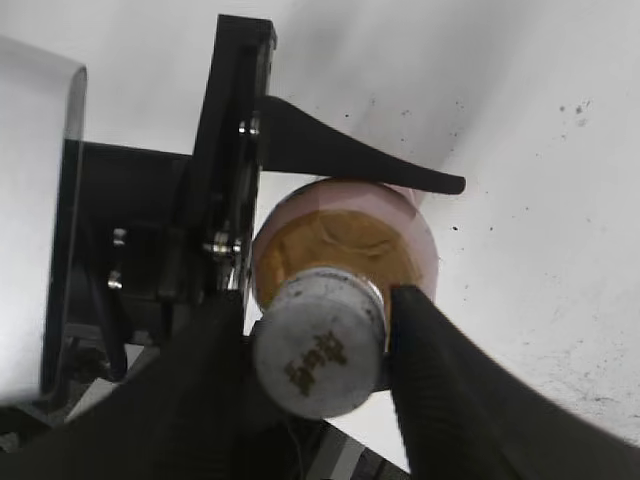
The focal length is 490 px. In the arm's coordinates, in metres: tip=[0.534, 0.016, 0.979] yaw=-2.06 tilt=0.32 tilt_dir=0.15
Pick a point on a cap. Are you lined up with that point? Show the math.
Cap: pixel (320, 351)
Going straight down, the gripper lands at: (317, 325)
Error right in the image ≈ 0.003 m
Error up in the image ≈ -0.001 m
Image right, in the arm's axes = (cos(yaw), sin(yaw)) = (cos(-2.06), sin(-2.06)) = (-0.470, -0.883)
Image up, in the arm's axes = (-sin(yaw), cos(yaw)) = (0.883, -0.470)
Move = error right × image right + error up × image up = 0.003 × (-0.470, -0.883) + (-0.001) × (0.883, -0.470) = (-0.002, -0.002) m
Goal = tip + move = (0.534, 0.016) + (-0.002, -0.002) = (0.532, 0.014) m
Distance to move = √((-0.002)² + (-0.002)²) = 0.003 m
Lined up (within 0.02 m)? 0.003 < 0.02, so yes
